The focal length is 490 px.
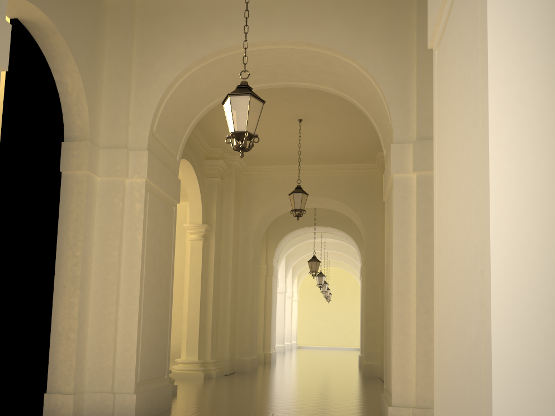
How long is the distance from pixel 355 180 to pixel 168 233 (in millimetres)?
8719

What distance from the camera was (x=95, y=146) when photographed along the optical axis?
7337mm

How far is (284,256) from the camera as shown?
25480 millimetres

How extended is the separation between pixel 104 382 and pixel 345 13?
6339mm

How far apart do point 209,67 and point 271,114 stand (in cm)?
444

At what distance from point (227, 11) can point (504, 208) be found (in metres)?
6.63

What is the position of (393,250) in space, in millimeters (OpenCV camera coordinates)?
(1576, 579, 6671)

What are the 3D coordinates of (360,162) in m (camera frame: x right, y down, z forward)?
(2.57, -1.37, 15.56)

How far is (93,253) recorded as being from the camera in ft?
23.4

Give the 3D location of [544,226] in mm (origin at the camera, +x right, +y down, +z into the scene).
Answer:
(1171, 83, 2165)

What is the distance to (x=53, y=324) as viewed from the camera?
262 inches

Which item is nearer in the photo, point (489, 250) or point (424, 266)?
point (489, 250)

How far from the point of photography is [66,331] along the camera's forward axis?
6.60m

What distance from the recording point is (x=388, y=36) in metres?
7.44

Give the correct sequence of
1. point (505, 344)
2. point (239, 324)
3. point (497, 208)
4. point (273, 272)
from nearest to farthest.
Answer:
point (505, 344) → point (497, 208) → point (239, 324) → point (273, 272)

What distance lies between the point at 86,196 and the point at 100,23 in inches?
104

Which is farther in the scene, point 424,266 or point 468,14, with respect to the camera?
point 424,266

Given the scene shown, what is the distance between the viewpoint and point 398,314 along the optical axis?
6.45 m

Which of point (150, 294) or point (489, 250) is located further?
point (150, 294)

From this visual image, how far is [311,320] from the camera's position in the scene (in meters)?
40.8

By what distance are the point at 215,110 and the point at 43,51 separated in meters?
5.59

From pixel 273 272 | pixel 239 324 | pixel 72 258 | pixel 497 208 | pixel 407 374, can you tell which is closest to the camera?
pixel 497 208

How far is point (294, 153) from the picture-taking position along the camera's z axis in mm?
14956
